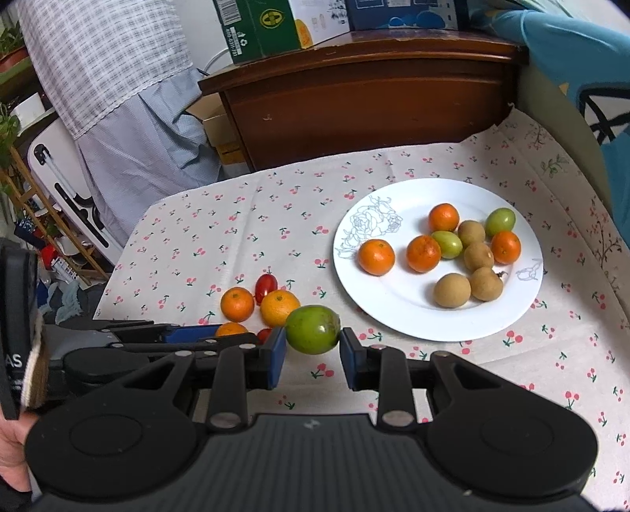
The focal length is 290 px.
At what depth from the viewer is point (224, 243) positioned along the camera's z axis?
0.345 m

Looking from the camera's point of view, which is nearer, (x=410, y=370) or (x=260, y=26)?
(x=410, y=370)

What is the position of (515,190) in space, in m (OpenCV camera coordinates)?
(0.245, -0.089, 0.283)

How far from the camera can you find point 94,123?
47.4 cm

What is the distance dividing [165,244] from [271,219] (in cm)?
16.3

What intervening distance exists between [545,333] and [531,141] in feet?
0.765

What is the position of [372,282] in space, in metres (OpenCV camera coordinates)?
(0.052, 0.015, 0.248)

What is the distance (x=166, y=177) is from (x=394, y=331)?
61.7 cm

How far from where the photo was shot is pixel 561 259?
0.212 metres

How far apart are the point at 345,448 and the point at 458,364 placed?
49 mm

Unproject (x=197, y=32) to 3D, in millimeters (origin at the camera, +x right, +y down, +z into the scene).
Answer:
(-346, -703, 630)

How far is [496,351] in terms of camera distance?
18.6 cm

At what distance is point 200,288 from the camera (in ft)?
1.003

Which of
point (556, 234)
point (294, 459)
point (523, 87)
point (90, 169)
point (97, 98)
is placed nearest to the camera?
point (294, 459)

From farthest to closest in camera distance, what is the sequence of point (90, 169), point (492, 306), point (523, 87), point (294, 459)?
point (90, 169), point (523, 87), point (492, 306), point (294, 459)

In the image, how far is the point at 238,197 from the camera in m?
0.403

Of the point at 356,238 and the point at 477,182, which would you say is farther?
the point at 477,182

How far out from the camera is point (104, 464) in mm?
35

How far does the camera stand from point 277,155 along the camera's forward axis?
480mm

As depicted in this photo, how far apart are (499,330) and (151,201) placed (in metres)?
0.739

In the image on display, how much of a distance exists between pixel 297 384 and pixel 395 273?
0.418 ft

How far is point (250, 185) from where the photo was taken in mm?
415

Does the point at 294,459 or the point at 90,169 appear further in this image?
the point at 90,169
